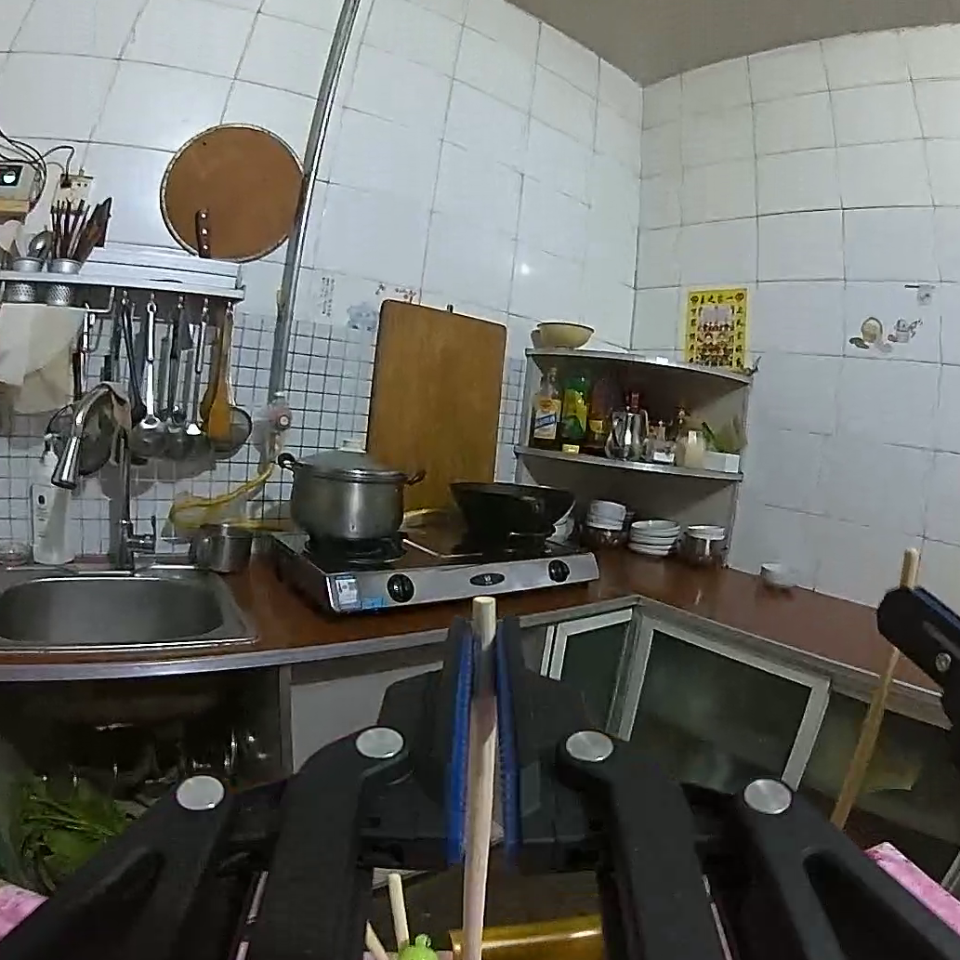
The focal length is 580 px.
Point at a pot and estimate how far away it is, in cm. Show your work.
Location: (345, 498)
Opposite edges: (346, 541), (352, 452)
Span in the image = √((352 - 346)² + (541 - 452)²) = 89 px
Physical span ≈ 18.2 cm
Depth = focal length × physical span / span in the image = 580 × 18.2 / 89 = 118.6 cm
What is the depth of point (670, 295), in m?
2.001
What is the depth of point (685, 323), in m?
1.954
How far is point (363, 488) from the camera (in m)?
1.141
